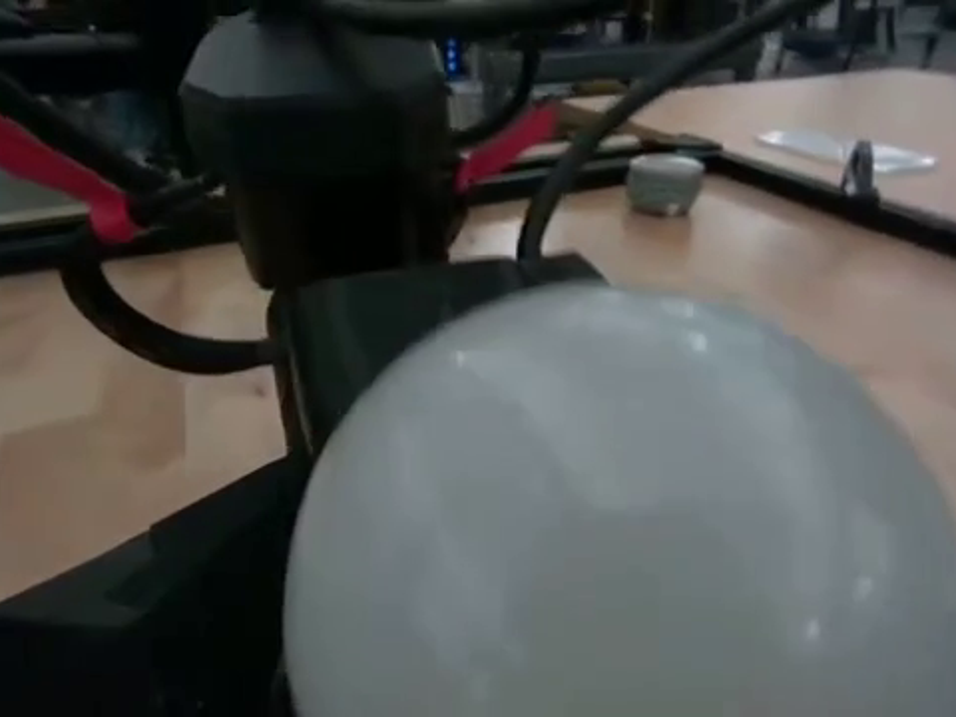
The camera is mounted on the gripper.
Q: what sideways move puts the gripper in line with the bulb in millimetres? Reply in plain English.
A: The horizontal offset in the image from the tool tip to the bulb is 5 mm right.
